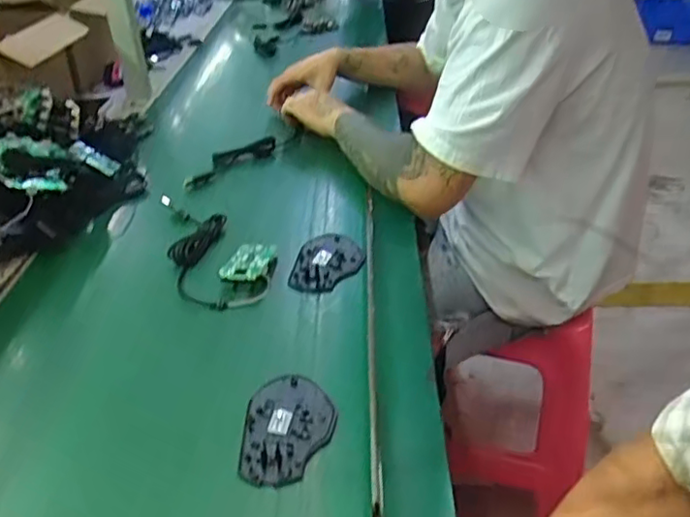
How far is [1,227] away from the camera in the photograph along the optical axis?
0.76 m

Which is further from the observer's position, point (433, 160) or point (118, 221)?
point (118, 221)

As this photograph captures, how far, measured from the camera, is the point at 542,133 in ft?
2.63

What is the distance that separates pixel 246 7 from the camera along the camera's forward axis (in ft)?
9.03

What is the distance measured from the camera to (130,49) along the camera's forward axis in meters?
1.30

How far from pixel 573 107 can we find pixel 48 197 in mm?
679

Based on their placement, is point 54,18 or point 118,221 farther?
point 54,18

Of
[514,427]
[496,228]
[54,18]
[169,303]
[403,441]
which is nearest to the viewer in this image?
[403,441]

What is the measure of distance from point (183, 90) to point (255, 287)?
4.003 feet

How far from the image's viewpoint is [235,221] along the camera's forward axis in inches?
36.42

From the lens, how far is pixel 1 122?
907 mm

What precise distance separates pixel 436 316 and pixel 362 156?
0.832 ft

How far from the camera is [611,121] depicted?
33.65 inches

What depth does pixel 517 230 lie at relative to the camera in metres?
1.00

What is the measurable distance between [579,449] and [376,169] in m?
0.69

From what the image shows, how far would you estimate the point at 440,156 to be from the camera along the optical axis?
2.452 ft

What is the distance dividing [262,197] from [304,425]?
1.587 feet

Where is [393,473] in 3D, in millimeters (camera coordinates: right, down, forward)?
(37, 165, 478)

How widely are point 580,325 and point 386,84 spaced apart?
0.62 meters

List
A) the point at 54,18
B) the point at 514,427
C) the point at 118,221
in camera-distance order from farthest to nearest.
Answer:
the point at 514,427 > the point at 54,18 > the point at 118,221

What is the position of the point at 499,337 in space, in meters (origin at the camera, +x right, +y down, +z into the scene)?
(0.236, 0.121, 0.959)

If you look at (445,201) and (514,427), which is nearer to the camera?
(445,201)

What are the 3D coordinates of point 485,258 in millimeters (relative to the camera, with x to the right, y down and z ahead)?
(213, -1, 955)
